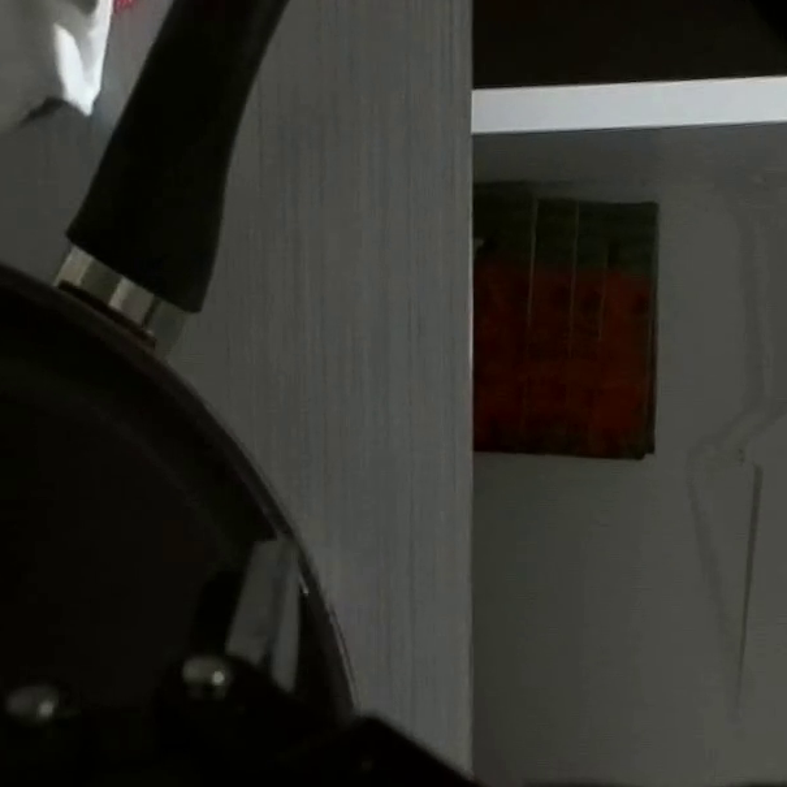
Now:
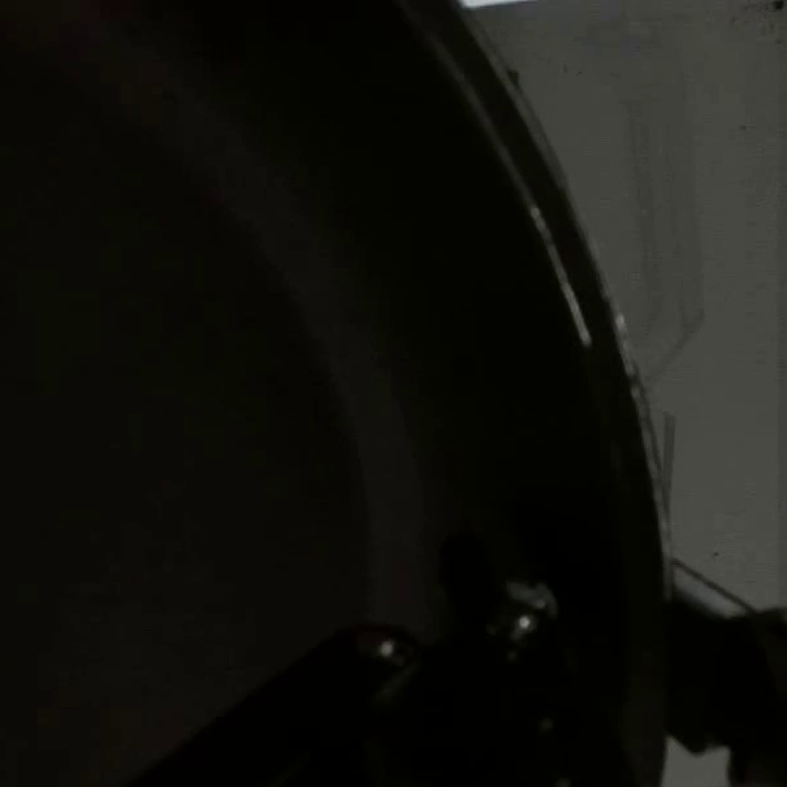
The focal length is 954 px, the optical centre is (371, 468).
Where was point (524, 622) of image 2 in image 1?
on the gripper
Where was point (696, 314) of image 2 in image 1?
out of view
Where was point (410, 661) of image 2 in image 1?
on the gripper
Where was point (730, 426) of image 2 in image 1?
out of view
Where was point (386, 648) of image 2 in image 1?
on the gripper
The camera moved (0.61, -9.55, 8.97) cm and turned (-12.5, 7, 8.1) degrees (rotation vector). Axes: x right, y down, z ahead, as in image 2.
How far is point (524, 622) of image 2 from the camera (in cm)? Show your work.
Match in image 1: it moves with the camera, so can't triangulate
Depth by eye ≈ 12.7 cm
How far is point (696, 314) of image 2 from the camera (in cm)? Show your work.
Match in image 1: out of view, so can't triangulate
Depth by eye ≈ 36.8 cm
